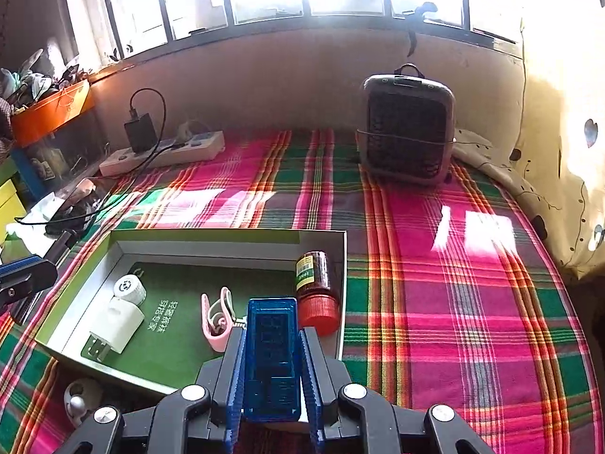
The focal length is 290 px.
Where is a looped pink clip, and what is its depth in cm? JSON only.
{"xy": [217, 320], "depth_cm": 20.9}
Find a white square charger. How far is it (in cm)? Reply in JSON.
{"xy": [115, 327], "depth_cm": 20.6}
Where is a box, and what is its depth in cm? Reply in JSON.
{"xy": [196, 241], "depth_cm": 26.5}
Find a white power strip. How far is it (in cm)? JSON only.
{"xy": [170, 155], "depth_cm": 46.2}
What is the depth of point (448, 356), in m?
0.172
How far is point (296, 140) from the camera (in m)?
0.470
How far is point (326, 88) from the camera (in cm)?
44.3
